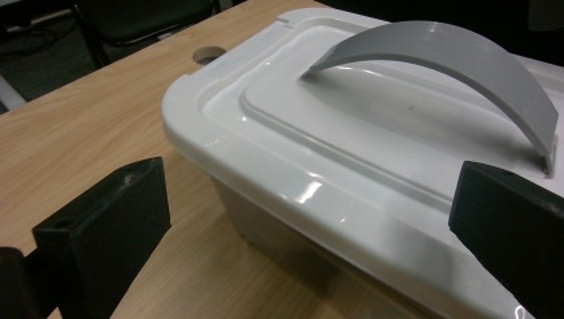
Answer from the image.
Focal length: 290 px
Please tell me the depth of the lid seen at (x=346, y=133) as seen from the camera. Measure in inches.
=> 6 inches.
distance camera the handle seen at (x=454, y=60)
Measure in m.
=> 0.11 metres.
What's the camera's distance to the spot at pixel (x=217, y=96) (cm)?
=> 16 centimetres.
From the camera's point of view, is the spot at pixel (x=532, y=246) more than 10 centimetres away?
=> Nope.
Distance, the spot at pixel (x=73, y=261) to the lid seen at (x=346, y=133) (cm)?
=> 12 centimetres.
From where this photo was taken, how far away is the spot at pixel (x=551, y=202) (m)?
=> 0.06 metres.
